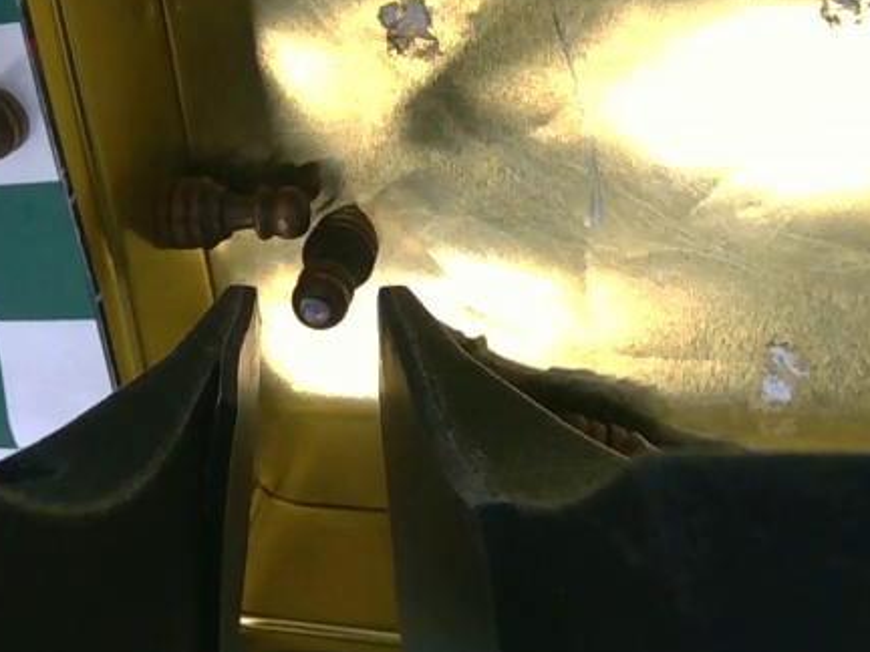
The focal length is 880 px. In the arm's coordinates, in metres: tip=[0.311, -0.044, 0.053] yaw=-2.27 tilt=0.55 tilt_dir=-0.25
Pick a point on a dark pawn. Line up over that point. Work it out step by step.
Dark pawn: at (343, 244)
Spot straight below the gripper: (352, 240)
Error right in the picture ≈ -0.003 m
Error up in the picture ≈ -0.003 m
Picture right, in the arm's axes = (cos(yaw), sin(yaw)) = (cos(-2.27), sin(-2.27)) = (-0.644, -0.765)
Picture up, in the arm's axes = (-sin(yaw), cos(yaw)) = (0.765, -0.644)
Move = error right * picture right + error up * picture up = -0.003 * (-0.644, -0.765) + (-0.003) * (0.765, -0.644) = (0.000, 0.004) m
Target = tip + move = (0.311, -0.044) + (0.000, 0.004) = (0.311, -0.040) m
Distance to move = sqrt(0.000^2 + 0.004^2) = 0.004 m
Lined up before the move (within 0.02 m)? 0.004 < 0.02, so yes
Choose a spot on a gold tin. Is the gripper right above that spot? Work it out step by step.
Gold tin: at (740, 194)
Spot straight below the gripper: (352, 240)
Error right in the picture ≈ 0.072 m
Error up in the picture ≈ 0.009 m
Picture right, in the arm's axes = (cos(yaw), sin(yaw)) = (cos(-2.27), sin(-2.27)) = (-0.644, -0.765)
Picture up, in the arm's axes = (-sin(yaw), cos(yaw)) = (0.765, -0.644)
Move = error right * picture right + error up * picture up = 0.072 * (-0.644, -0.765) + 0.009 * (0.765, -0.644) = (-0.039, -0.061) m
Target = tip + move = (0.311, -0.044) + (-0.039, -0.061) = (0.272, -0.105) m
Distance to move = sqrt((-0.039)^2 + (-0.061)^2) = 0.072 m
Lined up (within 0.02 m)? 0.072 >= 0.02, so no
